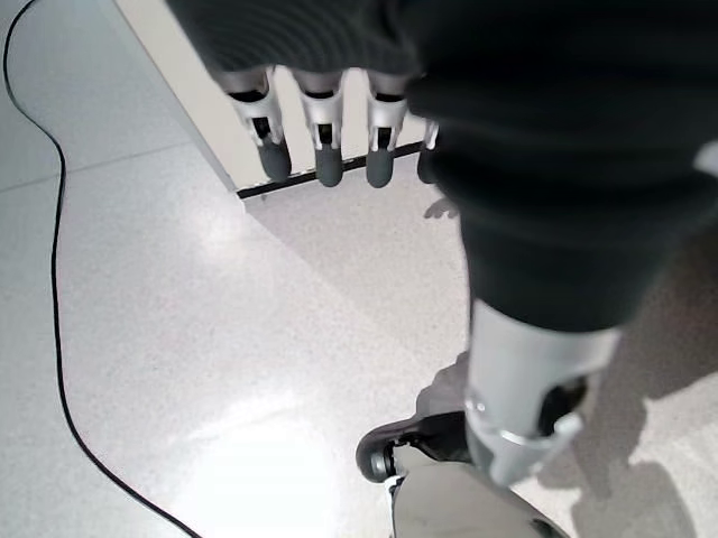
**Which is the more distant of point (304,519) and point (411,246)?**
point (411,246)

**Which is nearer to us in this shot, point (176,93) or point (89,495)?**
point (176,93)

